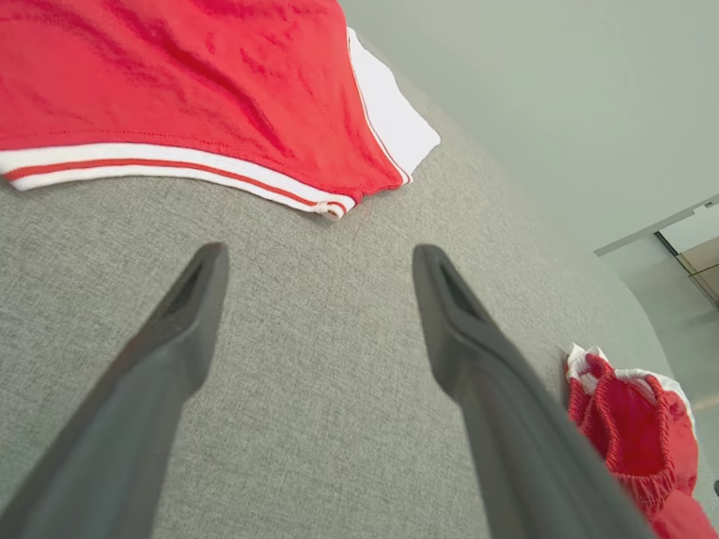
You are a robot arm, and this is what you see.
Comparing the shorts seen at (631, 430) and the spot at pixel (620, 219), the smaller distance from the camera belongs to the shorts seen at (631, 430).
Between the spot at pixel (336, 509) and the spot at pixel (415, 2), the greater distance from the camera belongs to the spot at pixel (415, 2).
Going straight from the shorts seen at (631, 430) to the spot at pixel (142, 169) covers 32.1 centimeters.
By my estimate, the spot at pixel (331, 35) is 26.9 centimeters from the camera.
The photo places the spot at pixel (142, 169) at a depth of 17.1 centimeters.
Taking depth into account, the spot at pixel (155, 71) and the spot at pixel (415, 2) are 57.4 centimeters apart.
